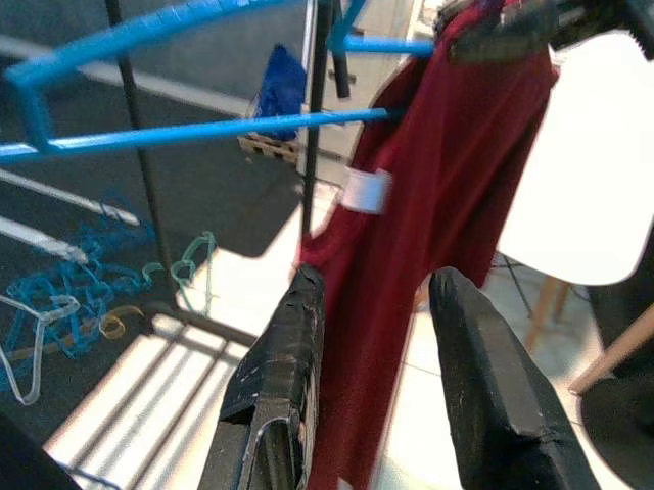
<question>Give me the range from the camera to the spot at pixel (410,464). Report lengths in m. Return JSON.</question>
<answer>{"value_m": 0.88}</answer>
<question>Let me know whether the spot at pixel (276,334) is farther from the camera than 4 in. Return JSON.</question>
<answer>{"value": false}</answer>
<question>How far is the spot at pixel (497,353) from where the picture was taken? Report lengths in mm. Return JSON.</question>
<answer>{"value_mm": 69}</answer>
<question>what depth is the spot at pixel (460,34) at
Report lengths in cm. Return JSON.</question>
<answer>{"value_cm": 20}</answer>
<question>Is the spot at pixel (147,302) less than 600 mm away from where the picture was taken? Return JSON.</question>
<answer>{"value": false}</answer>
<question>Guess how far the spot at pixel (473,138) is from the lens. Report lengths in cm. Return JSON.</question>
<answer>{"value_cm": 28}</answer>
